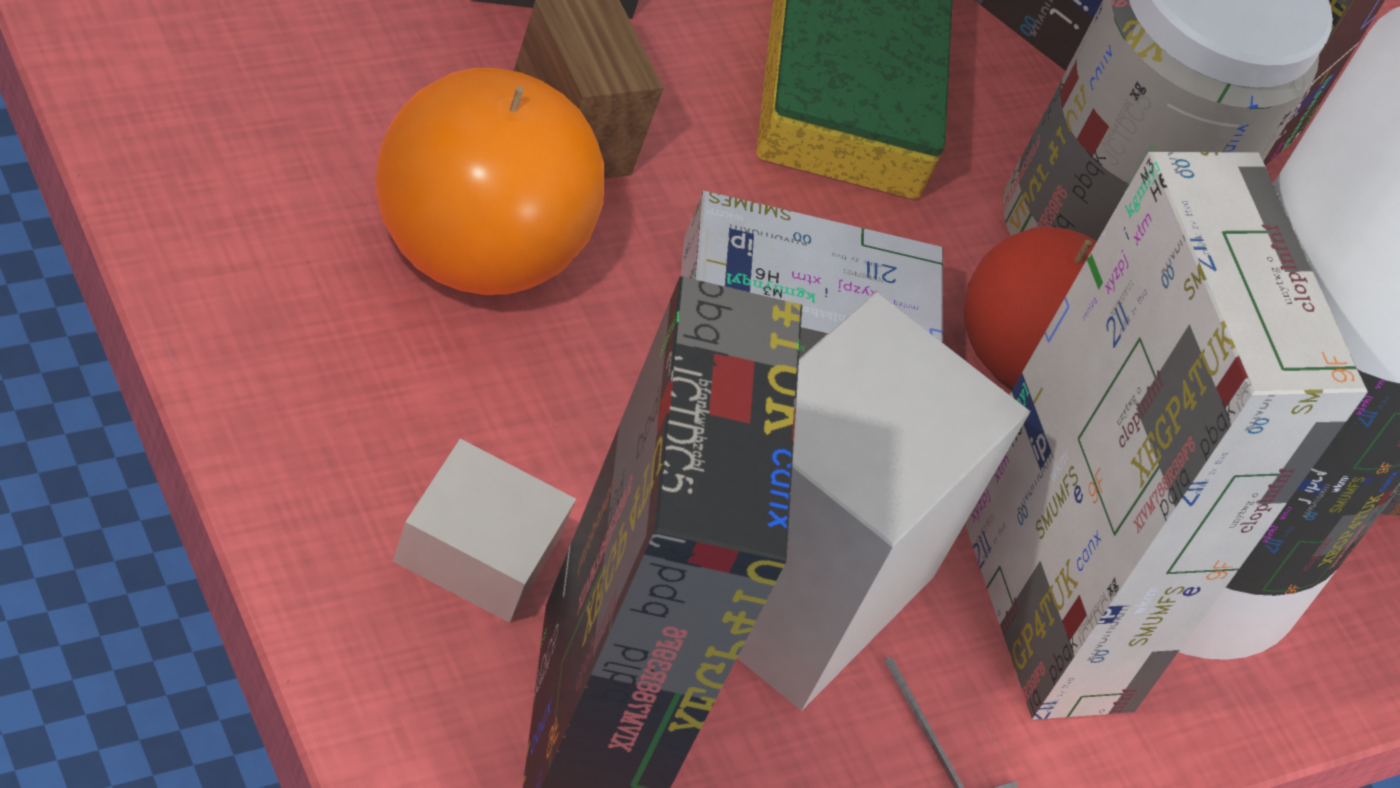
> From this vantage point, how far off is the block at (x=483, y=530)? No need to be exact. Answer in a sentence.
The camera is separated from the block at (x=483, y=530) by 91 cm.
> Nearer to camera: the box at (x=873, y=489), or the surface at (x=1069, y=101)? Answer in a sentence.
Between the box at (x=873, y=489) and the surface at (x=1069, y=101), the one that comes first in depth is the box at (x=873, y=489).
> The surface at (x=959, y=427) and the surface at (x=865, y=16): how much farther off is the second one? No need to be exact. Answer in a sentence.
Seen from the camera, the surface at (x=865, y=16) lies further off than the surface at (x=959, y=427) by about 20 cm.
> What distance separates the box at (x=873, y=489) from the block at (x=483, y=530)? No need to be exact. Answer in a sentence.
Going straight from the box at (x=873, y=489) to the block at (x=483, y=530) covers 13 cm.
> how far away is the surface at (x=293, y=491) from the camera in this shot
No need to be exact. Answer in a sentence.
From the viewpoint of this photo, the surface at (x=293, y=491) is 92 cm away.
